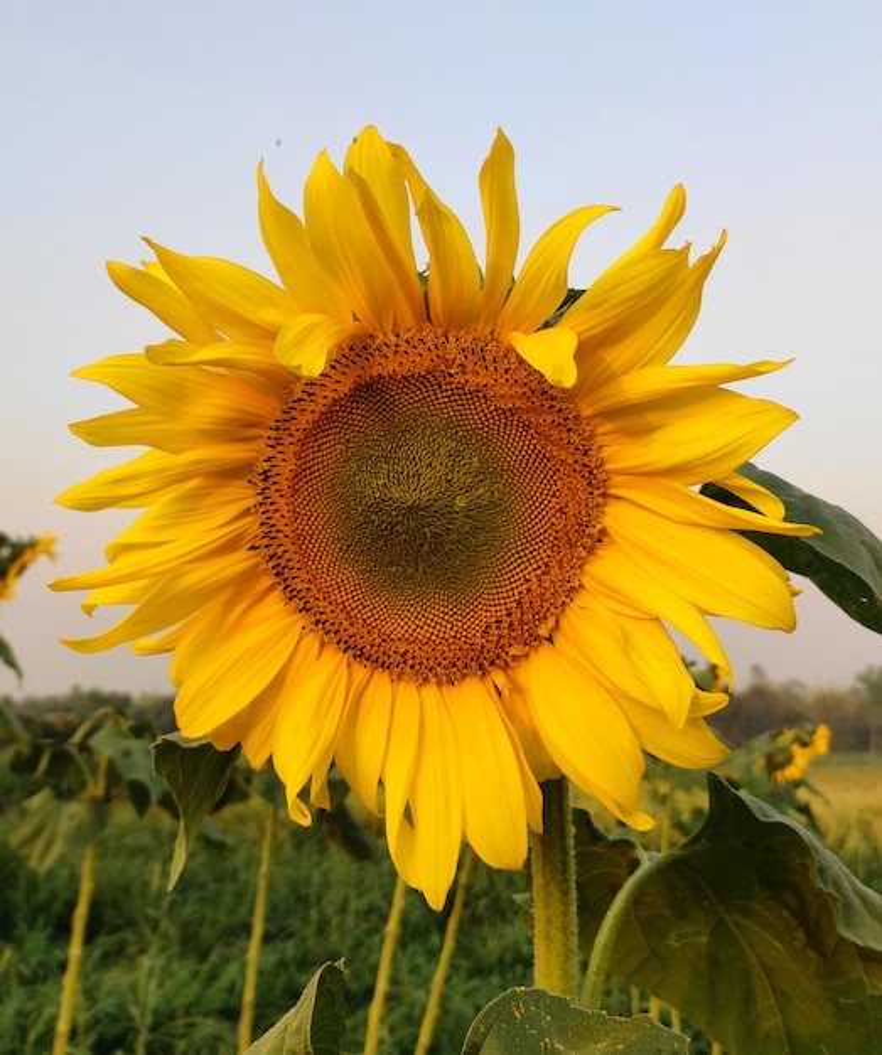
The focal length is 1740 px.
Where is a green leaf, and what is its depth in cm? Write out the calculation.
Location: (191, 786)
Edges: (171, 888), (196, 740)
Apparent size = √((196 - 171)² + (888 - 740)²) = 150 px
Actual size ≈ 5.2 cm
Depth = focal length · actual size / apparent size = 1740 · 5.2 / 150 = 60.3 cm
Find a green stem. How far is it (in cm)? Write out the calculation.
Location: (553, 894)
Edges: (553, 781), (557, 993)
Apparent size = √((557 - 553)² + (993 - 781)²) = 212 px
Actual size ≈ 6.8 cm
Depth = focal length · actual size / apparent size = 1740 · 6.8 / 212 = 55.8 cm
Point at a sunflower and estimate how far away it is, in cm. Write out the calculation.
Location: (434, 506)
Edges: (150, 243), (710, 762)
Apparent size = √((710 - 150)² + (762 - 243)²) = 764 px
Actual size ≈ 24.7 cm
Depth = focal length · actual size / apparent size = 1740 · 24.7 / 764 = 56.3 cm
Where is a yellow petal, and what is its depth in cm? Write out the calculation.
Location: (435, 799)
Edges: (434, 683), (439, 910)
Apparent size = √((439 - 434)² + (910 - 683)²) = 227 px
Actual size ≈ 7.4 cm
Depth = focal length · actual size / apparent size = 1740 · 7.4 / 227 = 56.7 cm
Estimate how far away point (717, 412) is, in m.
0.52
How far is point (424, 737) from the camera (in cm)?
57.8
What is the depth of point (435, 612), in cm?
59.6
